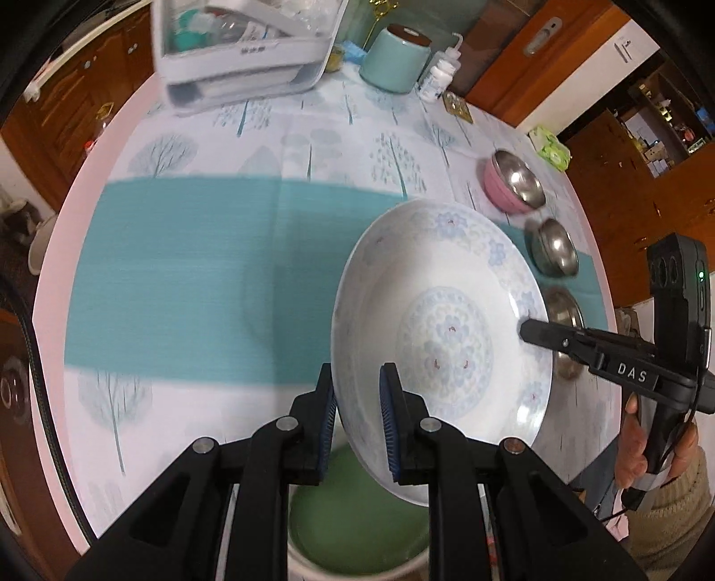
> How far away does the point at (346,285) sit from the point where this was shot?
116 millimetres
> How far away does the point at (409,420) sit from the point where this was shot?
81 millimetres
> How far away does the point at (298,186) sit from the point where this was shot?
297 millimetres
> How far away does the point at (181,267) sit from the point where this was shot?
232 millimetres
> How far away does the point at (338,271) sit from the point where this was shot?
284 millimetres
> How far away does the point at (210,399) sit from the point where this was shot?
212 millimetres
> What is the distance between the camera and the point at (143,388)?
191 millimetres
